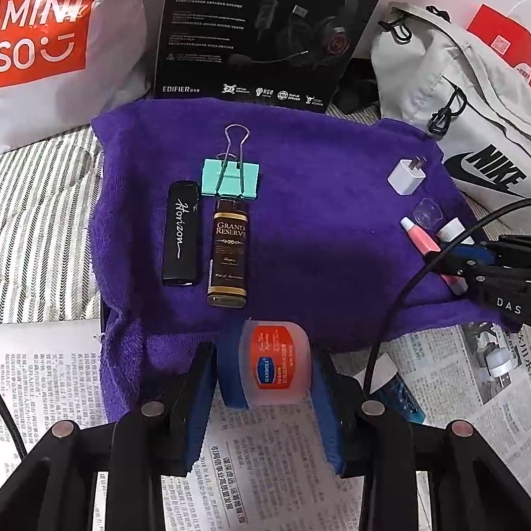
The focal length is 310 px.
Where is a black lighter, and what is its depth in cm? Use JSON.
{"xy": [181, 239], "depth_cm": 18.2}
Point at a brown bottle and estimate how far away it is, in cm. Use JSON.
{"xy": [229, 254], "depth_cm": 18.6}
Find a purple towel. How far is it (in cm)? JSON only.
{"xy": [316, 226], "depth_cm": 23.1}
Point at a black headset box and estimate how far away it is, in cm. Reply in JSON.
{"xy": [271, 13], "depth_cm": 21.3}
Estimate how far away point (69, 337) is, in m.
0.148
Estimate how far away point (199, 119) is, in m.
0.233
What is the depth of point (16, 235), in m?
0.168
